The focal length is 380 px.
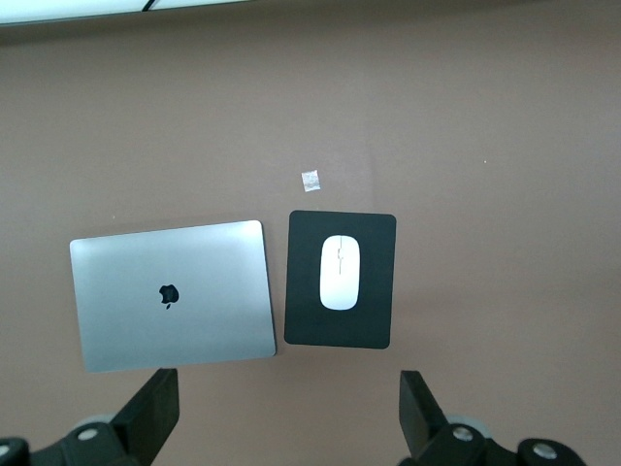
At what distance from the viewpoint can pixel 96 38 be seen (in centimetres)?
58.4

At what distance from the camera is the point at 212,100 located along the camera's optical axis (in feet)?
1.904

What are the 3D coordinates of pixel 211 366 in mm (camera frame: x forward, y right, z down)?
(591, -162, 204)

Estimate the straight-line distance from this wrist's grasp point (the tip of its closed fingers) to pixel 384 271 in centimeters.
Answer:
43.0

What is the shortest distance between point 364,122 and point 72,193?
0.473m

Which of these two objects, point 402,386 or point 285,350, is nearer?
point 402,386

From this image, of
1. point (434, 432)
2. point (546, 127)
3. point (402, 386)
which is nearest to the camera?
point (434, 432)

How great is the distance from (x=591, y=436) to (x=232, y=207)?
2.155 feet

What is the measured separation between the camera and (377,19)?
1.864 feet

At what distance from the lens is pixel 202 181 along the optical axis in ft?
1.917

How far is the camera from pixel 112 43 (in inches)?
22.96

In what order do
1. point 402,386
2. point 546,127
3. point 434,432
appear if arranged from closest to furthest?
point 434,432 → point 402,386 → point 546,127

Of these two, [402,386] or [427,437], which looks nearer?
[427,437]

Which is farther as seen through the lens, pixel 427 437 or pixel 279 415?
pixel 279 415

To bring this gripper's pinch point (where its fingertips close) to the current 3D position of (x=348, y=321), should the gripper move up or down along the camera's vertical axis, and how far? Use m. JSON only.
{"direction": "down", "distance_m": 0.068}

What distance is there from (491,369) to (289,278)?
34.3cm

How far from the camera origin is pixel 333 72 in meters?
0.573

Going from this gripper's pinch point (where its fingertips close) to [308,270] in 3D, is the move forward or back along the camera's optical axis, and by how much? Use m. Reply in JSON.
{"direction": "forward", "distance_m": 0.417}

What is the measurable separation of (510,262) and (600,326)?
16.8 cm

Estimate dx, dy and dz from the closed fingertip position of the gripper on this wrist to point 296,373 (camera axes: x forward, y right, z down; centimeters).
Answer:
(42.3, -1.6, 15.1)

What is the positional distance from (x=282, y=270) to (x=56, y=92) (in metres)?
0.454

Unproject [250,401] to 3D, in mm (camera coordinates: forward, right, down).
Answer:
(591, -99, 259)

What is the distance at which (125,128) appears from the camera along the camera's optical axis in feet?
1.923

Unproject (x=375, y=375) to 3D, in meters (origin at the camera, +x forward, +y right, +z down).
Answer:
(0.584, 0.096, 0.215)

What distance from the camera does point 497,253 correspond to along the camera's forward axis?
1.880ft

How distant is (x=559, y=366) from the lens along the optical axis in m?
0.575

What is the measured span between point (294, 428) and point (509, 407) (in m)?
0.337
